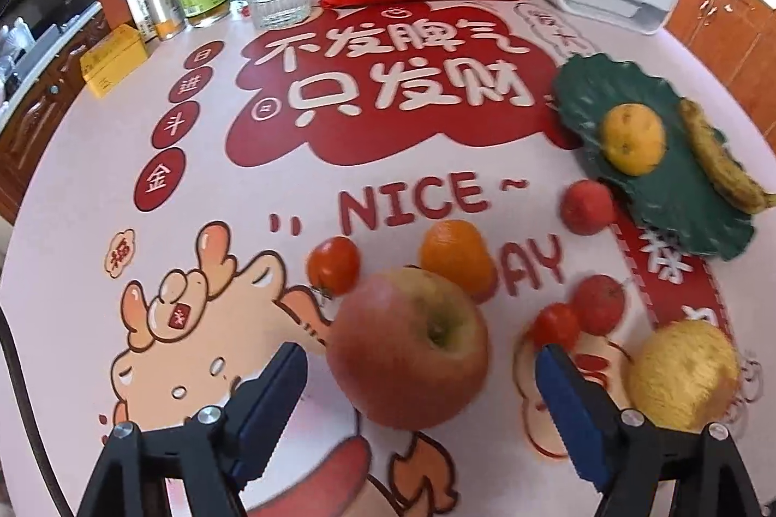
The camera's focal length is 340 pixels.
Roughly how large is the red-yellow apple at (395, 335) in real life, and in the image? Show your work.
Physical size ≈ 6.1 cm
Edge pixels: (353, 290), (464, 407)
Size in pixels = sqrt((464 - 353)^2 + (407 - 290)^2) = 161 px
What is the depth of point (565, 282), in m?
0.184
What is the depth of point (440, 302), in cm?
11.9
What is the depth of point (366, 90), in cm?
24.6
